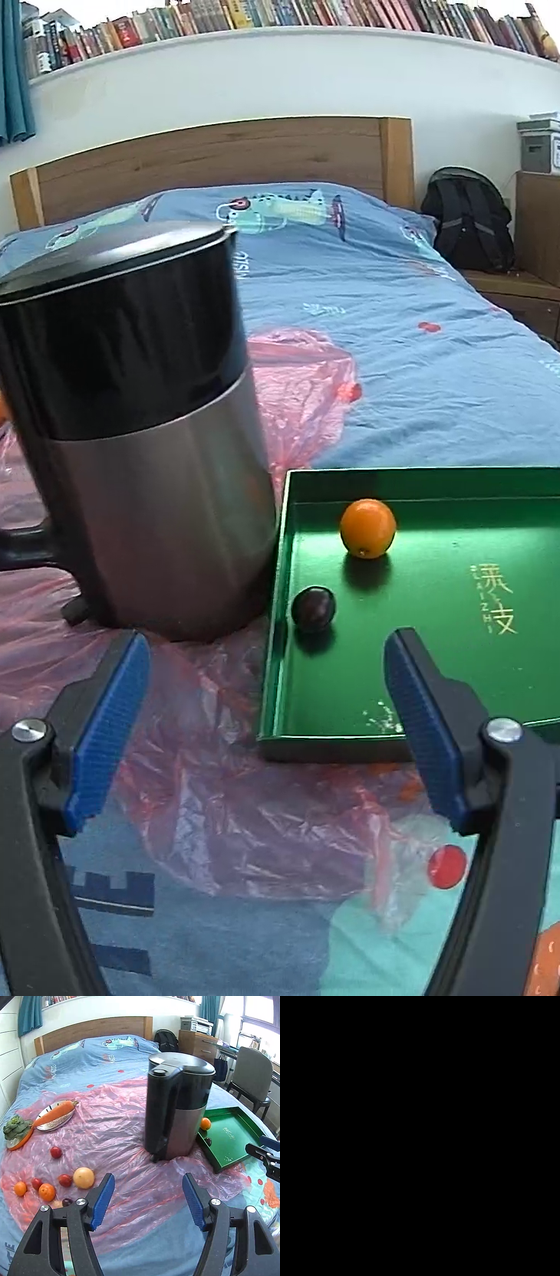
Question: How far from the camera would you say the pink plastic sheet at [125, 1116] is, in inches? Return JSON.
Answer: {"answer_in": 16.5}

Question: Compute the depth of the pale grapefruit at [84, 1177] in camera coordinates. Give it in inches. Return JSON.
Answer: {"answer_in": 10.5}

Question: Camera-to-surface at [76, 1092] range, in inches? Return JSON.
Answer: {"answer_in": 21.6}

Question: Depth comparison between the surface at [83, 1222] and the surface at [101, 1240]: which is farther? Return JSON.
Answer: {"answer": "surface at [101, 1240]"}

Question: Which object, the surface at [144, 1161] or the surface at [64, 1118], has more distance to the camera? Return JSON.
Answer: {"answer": "surface at [64, 1118]"}

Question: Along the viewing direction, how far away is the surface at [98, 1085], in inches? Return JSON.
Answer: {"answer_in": 25.2}

